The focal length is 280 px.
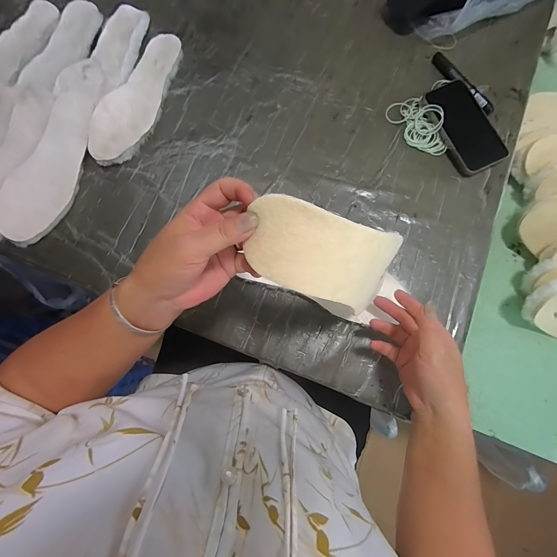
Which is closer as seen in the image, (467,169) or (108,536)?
(108,536)

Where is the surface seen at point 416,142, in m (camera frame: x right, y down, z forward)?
(0.232, -0.229, 0.477)

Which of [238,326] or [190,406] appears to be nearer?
[190,406]

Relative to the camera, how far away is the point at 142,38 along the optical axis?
0.525 metres

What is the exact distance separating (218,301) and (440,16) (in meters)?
0.649

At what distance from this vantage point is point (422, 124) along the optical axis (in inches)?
18.78

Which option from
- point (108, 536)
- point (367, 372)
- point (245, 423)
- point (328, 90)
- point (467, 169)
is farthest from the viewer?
point (328, 90)

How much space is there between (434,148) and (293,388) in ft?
1.493

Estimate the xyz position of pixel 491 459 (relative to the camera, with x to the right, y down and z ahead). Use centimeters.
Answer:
(51.6, 43.9, 68.6)

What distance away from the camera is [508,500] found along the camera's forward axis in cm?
104.1

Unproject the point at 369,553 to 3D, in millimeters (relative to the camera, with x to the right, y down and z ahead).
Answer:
(65, 195, 201)

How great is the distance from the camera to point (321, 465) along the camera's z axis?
252mm

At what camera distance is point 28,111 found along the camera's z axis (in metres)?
0.473

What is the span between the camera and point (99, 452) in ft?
0.678

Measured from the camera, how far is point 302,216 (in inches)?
8.15

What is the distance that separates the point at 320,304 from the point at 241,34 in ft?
1.767

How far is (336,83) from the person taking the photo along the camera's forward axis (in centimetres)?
50.9

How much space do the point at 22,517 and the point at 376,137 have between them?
0.591 metres

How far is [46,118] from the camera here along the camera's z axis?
0.476 m

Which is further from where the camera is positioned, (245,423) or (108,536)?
(245,423)

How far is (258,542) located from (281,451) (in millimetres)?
61

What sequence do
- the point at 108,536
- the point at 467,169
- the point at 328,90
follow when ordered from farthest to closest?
the point at 328,90 > the point at 467,169 > the point at 108,536

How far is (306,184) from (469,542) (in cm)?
47.8
